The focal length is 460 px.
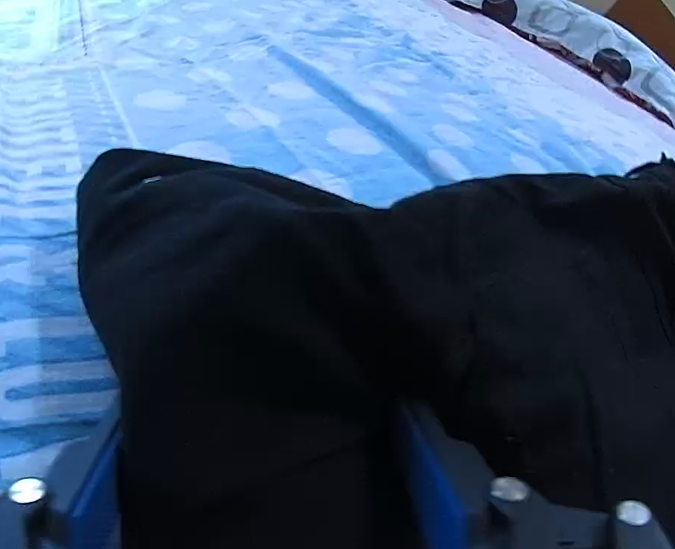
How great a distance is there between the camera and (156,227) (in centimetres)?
11.3

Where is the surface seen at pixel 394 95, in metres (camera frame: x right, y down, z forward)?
(0.046, -0.133, 0.324)

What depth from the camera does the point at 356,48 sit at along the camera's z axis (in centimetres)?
39.5

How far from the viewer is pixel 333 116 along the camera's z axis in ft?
0.89

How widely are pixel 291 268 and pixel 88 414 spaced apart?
0.229 feet

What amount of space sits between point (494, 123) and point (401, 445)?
1.012ft

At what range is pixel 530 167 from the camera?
293 millimetres

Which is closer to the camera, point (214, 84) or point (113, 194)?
point (113, 194)

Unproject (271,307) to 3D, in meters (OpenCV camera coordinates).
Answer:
(-0.014, 0.007, 0.098)

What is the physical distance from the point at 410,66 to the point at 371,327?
36.5 centimetres

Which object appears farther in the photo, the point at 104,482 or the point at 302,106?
the point at 302,106

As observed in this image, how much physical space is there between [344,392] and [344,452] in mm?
14

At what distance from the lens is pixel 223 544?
0.09 m

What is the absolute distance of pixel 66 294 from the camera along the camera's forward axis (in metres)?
0.13

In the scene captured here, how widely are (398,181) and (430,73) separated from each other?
0.23m

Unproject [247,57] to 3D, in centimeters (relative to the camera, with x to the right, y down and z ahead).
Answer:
(-6.5, -16.7, 31.9)

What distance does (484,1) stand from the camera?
82.5cm

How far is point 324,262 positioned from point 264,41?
323mm

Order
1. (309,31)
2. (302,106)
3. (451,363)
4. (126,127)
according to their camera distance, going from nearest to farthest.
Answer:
(451,363), (126,127), (302,106), (309,31)

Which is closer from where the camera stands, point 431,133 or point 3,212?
point 3,212

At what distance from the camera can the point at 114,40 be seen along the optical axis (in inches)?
12.11

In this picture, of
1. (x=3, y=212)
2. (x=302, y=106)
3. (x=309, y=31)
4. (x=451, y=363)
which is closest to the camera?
(x=451, y=363)

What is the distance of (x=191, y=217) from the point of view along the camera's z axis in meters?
0.11
